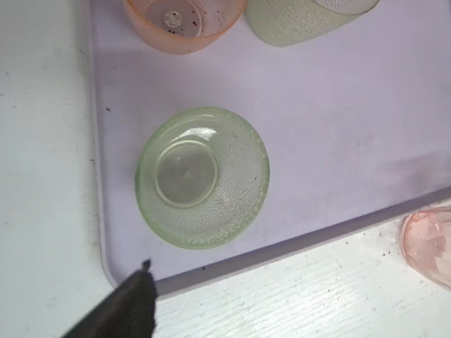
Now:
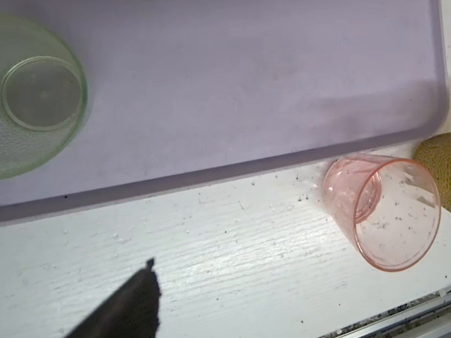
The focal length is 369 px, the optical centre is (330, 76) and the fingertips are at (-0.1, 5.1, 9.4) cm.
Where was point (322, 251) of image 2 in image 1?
[405, 303]
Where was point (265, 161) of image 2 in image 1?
[356, 221]
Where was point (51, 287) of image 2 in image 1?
out of view
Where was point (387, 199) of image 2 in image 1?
out of view
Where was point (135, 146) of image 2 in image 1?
[255, 216]
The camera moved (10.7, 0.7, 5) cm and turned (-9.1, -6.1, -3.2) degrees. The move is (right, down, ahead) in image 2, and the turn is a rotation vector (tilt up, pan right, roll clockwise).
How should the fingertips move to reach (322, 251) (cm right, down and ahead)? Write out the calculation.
In image 1: (405, 303)
Lens distortion: small
With the camera's turn undone = (405, 303) rotated by (9.1, 6.1, 3.2) degrees = (429, 238)
Disparity in x = 429 - 322 = 107 px
Pixels from centre = 429 - 330 = 99 px
Depth = (focal length * move right - pixels from centre * move ahead) / disparity = (369 * 10.7 - 99 * 5) / 107 = (3948.3 - 495) / 107 = 3453.3 / 107 = 32.3 cm
Right of the camera: about -0.7 cm
Down from the camera: about 14.4 cm
From the fingertips = (right, down, depth) - fingertips = (-0.7, 14.4, 32.3) - (-0.1, 5.1, 9.4) = (-0.6, 9.3, 22.9) cm
Between the fingers? no
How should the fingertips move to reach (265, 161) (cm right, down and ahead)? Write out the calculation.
In image 1: (356, 221)
Lens distortion: small
With the camera's turn undone = (356, 221) rotated by (9.1, 6.1, 3.2) degrees = (387, 160)
Disparity in x = 387 - 265 = 122 px
Pixels from centre = 387 - 330 = 57 px
Depth = (focal length * move right - pixels from centre * move ahead) / disparity = (369 * 10.7 - 57 * 5) / 122 = (3948.3 - 285) / 122 = 3663.3 / 122 = 30.0 cm
Right of the camera: about -5.4 cm
Down from the camera: about 6.5 cm
From the fingertips = (right, down, depth) - fingertips = (-5.4, 6.5, 30.0) - (-0.1, 5.1, 9.4) = (-5.3, 1.4, 20.6) cm
Between the fingers? no
